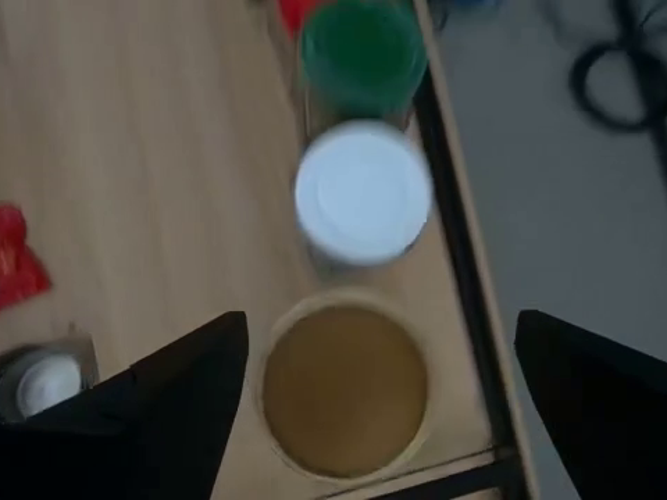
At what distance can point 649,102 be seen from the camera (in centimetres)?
129.1

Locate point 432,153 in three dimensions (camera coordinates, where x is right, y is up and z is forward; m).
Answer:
(0.089, 0.086, 0.401)

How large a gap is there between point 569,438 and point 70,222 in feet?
1.337

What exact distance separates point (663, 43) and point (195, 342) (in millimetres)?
1710

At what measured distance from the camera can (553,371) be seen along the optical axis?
0.090 meters

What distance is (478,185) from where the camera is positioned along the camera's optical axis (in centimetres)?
122.2

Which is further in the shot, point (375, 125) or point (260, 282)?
point (260, 282)

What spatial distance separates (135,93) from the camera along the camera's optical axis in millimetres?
254

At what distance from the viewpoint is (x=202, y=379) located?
78mm

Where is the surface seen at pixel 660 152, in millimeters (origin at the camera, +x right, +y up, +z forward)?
(947, 283, 1278)

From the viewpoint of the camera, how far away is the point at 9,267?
36.6cm

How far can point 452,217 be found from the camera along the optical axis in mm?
397

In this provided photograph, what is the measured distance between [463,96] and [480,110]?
2.37 inches

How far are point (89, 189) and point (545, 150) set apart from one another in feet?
4.134

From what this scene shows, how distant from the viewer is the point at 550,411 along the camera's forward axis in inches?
3.59

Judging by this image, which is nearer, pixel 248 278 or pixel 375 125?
pixel 375 125

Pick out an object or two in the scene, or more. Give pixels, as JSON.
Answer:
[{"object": "tan-lidded jar", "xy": [345, 382]}]

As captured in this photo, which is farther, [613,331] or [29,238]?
[613,331]
